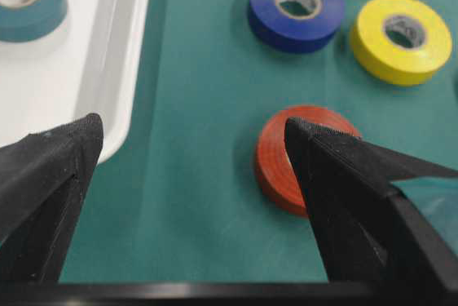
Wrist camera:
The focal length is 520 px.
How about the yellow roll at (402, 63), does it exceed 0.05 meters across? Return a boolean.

true

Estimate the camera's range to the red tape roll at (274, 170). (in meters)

Somewhere near 0.328 meters.

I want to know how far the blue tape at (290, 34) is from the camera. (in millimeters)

383 millimeters, roughly.

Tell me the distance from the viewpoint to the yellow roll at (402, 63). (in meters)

I'd estimate 0.380 meters.

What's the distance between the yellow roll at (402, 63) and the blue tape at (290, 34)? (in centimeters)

It's about 8.5 centimeters.

